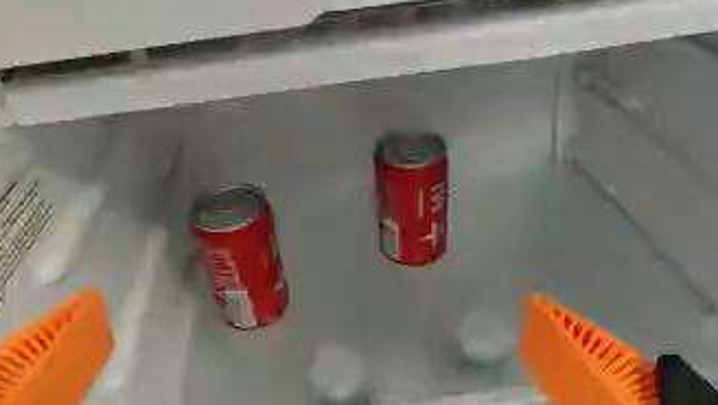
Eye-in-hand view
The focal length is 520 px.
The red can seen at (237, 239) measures 51 mm across.
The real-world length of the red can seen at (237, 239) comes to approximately 105 mm.
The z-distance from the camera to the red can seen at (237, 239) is 350 mm.
